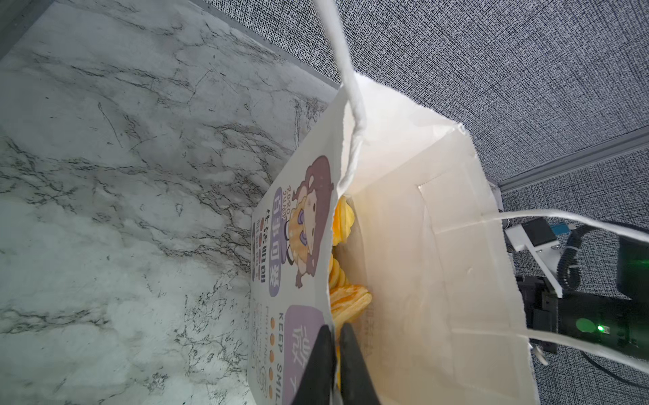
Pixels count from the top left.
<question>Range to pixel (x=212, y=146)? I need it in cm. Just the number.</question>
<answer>33.4</answer>
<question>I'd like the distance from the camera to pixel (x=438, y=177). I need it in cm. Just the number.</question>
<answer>18.0</answer>
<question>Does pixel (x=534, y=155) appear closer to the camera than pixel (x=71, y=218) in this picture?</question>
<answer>nope</answer>
